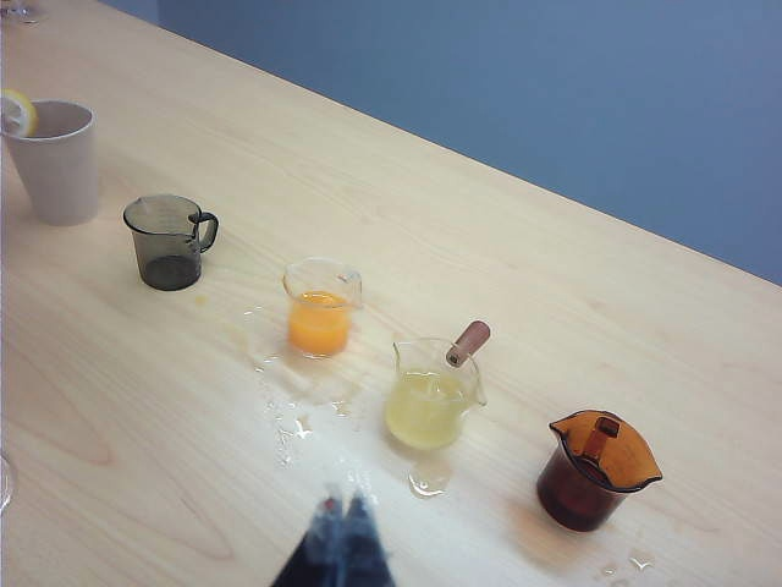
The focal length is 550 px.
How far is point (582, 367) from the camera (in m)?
0.492
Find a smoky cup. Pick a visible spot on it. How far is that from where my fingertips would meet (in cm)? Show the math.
Where the fingertips would meet: pixel (346, 508), depth ≈ 9.6 cm
Smoky cup: pixel (168, 243), depth ≈ 44.8 cm
Forward = object depth − fingertip depth = 44.8 − 9.6 = 35.2 cm
Right of the fingertips ≈ -17.6 cm
Down from the fingertips ≈ -7.5 cm
Straight-line distance = √(forward² + right² + down²) = √(35.2² + (-17.6)² + (-7.5)²) = 40.1 cm
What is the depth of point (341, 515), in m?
0.354
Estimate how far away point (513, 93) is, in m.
0.685
